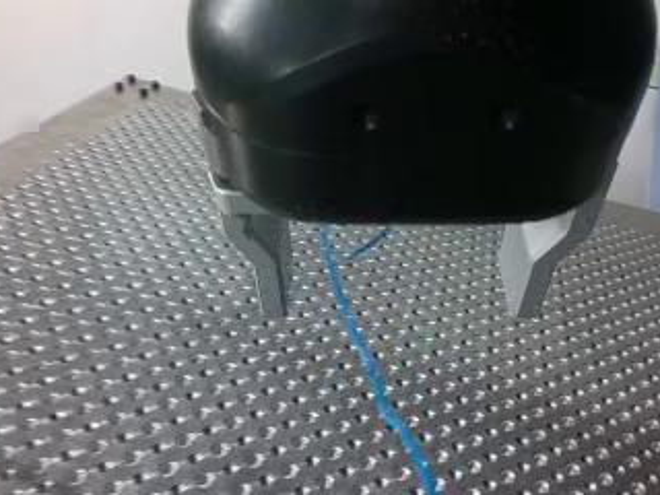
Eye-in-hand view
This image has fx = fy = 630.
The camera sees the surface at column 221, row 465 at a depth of 34 cm.
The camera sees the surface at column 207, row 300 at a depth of 46 cm.
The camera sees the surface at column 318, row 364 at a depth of 41 cm.
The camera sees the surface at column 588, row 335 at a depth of 49 cm.
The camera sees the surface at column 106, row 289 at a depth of 44 cm.
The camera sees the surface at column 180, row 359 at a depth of 40 cm.
